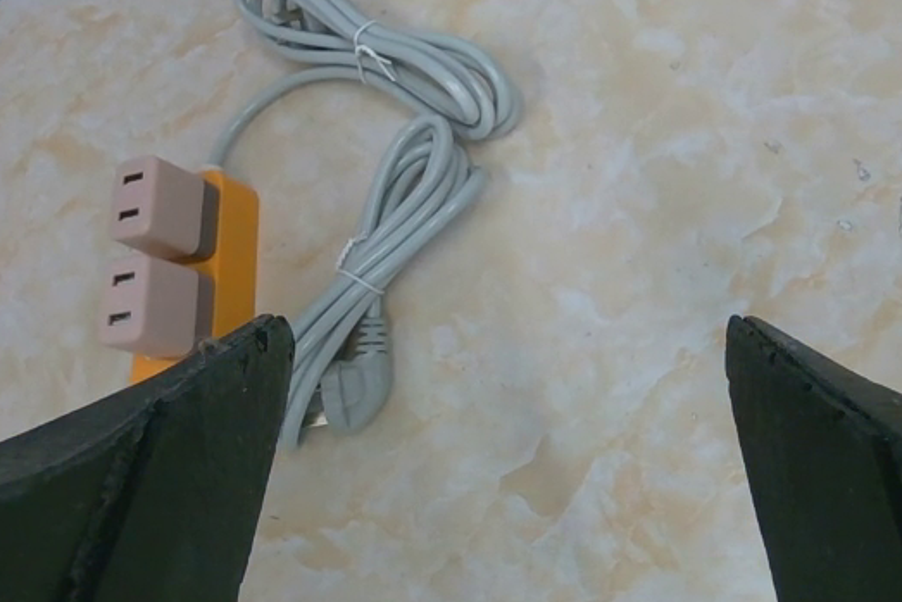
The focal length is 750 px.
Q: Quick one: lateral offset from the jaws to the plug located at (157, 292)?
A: Should be 15.5 centimeters to the left.
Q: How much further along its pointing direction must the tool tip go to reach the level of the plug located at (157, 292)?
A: About 11.3 centimeters, forward only.
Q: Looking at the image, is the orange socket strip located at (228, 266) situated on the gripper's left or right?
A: Confirmed: left.
